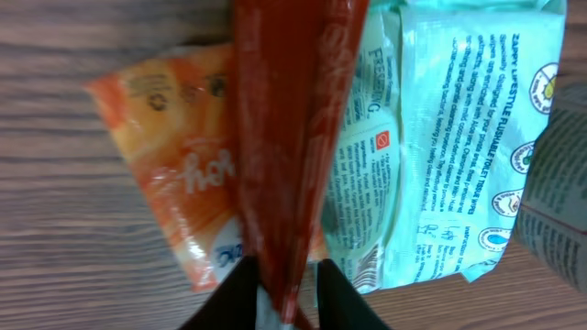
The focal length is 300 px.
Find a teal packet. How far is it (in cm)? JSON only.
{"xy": [473, 50], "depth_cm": 8.1}
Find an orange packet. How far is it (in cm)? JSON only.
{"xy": [166, 114], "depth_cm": 7.9}
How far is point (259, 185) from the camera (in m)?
0.086
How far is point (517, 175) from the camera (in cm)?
9.4
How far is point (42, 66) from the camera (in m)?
0.089
